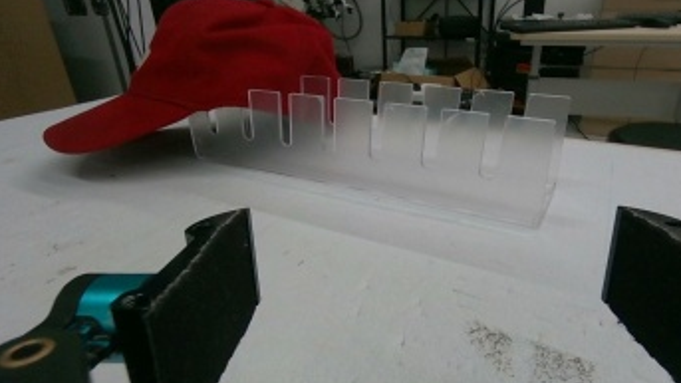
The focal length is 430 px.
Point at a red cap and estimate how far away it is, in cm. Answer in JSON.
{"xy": [235, 44], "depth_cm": 34.5}
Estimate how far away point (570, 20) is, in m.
1.43
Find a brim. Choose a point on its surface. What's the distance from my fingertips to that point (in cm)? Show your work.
Where the fingertips would meet: pixel (418, 247), depth ≈ 11.2 cm
Brim: pixel (130, 118), depth ≈ 33.9 cm
Forward = object depth - fingertip depth = 33.9 - 11.2 = 22.7 cm
Right of the fingertips ≈ -21.0 cm
Down from the fingertips ≈ -8.6 cm
Total distance = sqrt(forward^2 + right^2 + down^2) = sqrt(22.7^2 + (-21.0)^2 + (-8.6)^2) = 32.1 cm
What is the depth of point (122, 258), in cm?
24.1
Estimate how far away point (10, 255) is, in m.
0.25
